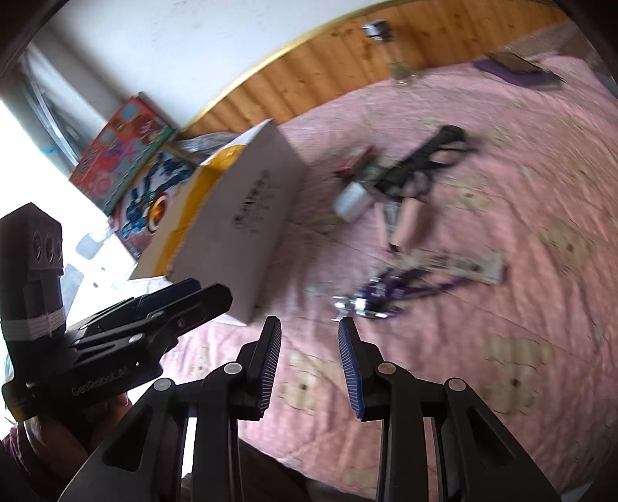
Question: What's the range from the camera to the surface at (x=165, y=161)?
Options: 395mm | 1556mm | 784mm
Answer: 784mm

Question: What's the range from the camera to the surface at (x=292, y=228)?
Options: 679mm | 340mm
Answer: 340mm

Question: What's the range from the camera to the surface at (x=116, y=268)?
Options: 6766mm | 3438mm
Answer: 3438mm

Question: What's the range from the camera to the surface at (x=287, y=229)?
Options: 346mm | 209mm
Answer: 346mm

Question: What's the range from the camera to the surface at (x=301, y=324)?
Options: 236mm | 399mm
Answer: 236mm

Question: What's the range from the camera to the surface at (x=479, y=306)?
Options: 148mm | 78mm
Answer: 148mm

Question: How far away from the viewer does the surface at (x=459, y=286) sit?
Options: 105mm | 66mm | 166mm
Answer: 166mm

